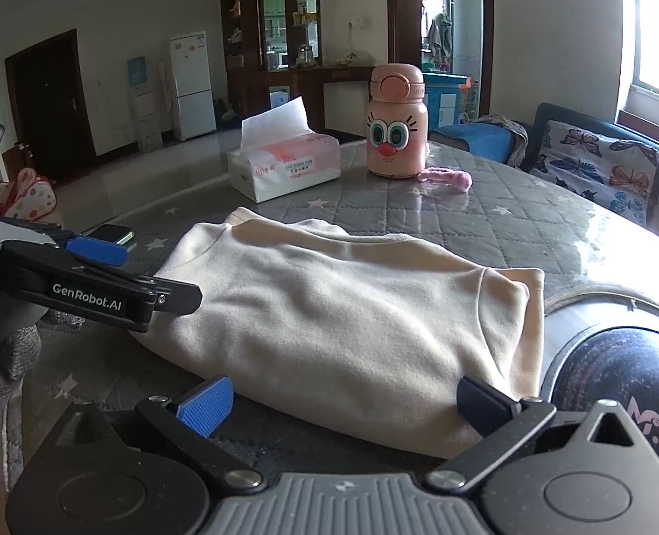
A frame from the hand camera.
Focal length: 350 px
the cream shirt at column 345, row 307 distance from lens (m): 0.201
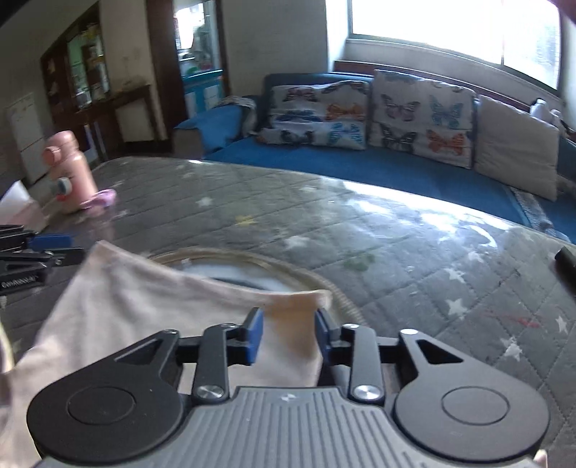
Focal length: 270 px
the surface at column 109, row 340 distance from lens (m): 0.198
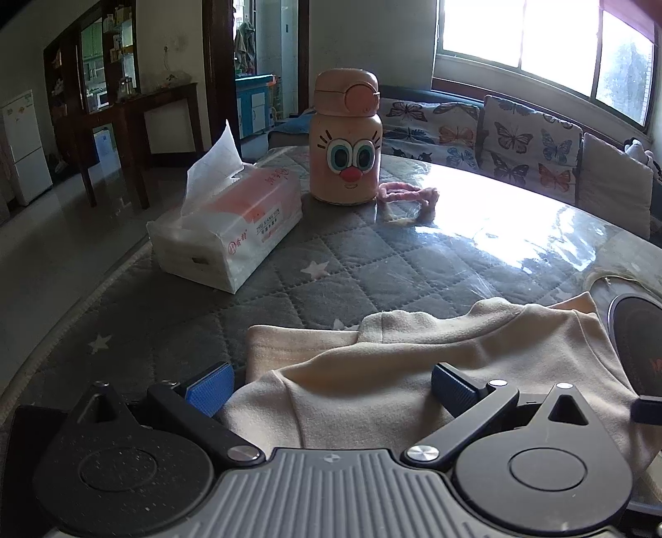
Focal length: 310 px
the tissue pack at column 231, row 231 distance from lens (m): 0.207
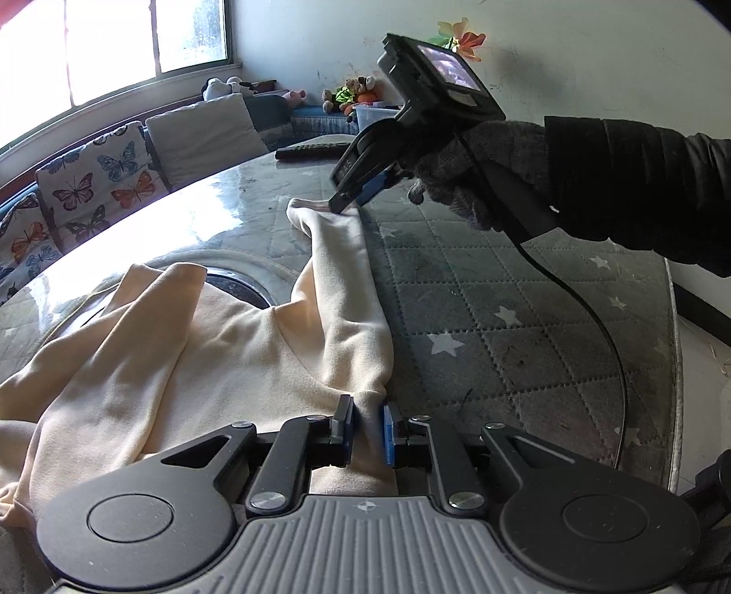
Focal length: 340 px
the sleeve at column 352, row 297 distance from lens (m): 0.207
